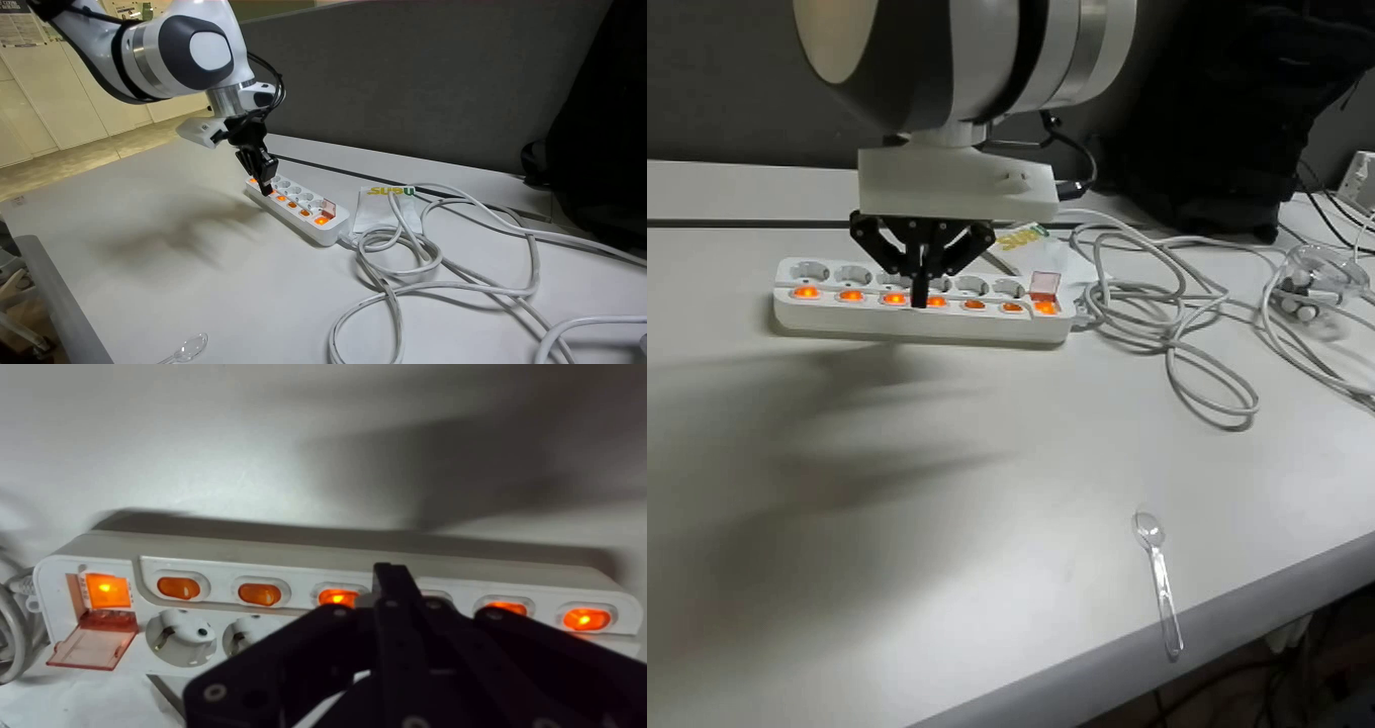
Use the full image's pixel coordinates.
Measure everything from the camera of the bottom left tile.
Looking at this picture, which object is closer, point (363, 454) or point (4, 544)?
point (363, 454)

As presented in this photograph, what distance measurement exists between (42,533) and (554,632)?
26.5 centimetres

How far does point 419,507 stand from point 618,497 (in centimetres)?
10.5

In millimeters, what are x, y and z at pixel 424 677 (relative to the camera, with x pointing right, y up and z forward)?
(22, -30, 85)

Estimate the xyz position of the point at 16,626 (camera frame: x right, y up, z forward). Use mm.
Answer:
(-189, -48, 227)

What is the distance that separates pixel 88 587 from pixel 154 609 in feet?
0.12

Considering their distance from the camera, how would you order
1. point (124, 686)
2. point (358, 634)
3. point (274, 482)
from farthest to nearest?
point (124, 686)
point (274, 482)
point (358, 634)

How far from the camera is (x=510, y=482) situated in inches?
7.76

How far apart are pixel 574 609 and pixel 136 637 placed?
231 millimetres

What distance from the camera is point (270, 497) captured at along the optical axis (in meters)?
0.21

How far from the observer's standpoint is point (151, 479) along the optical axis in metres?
0.20

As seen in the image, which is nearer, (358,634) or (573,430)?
(358,634)

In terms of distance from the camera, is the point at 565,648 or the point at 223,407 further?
the point at 223,407

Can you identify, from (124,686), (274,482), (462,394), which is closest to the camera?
(462,394)

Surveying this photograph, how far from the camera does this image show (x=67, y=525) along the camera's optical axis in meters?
0.22

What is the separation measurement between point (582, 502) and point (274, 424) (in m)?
0.17

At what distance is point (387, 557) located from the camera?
203mm

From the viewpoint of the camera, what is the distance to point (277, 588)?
0.19m

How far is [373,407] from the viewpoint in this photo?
184 millimetres

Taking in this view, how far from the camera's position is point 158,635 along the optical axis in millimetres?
215

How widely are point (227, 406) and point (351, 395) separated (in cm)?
6.3

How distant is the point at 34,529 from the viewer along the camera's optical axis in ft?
0.73

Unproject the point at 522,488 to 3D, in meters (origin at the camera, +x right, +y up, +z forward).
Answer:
(0.105, 0.032, 0.198)
